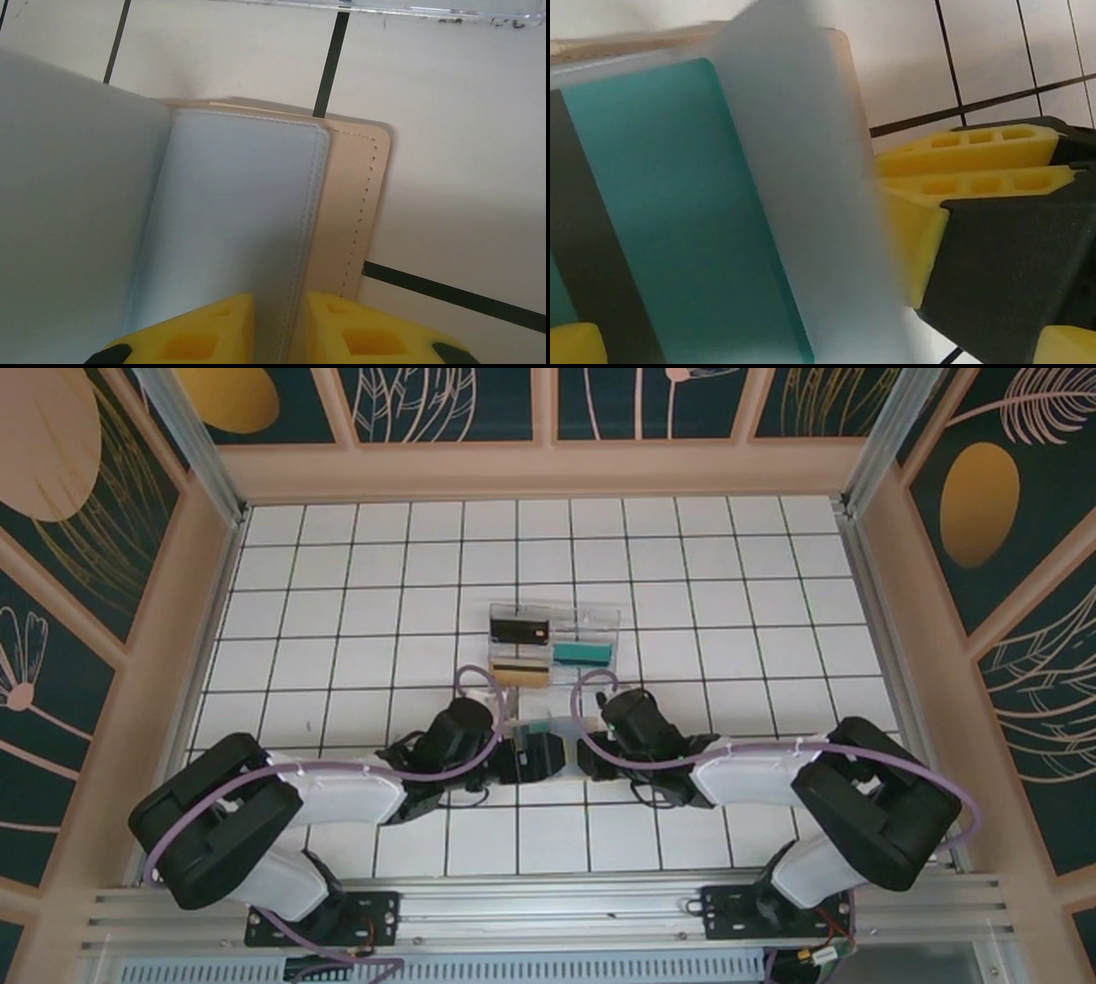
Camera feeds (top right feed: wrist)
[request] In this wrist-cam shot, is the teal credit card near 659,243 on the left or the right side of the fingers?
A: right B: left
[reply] B
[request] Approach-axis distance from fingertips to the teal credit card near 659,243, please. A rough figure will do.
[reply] 2 centimetres
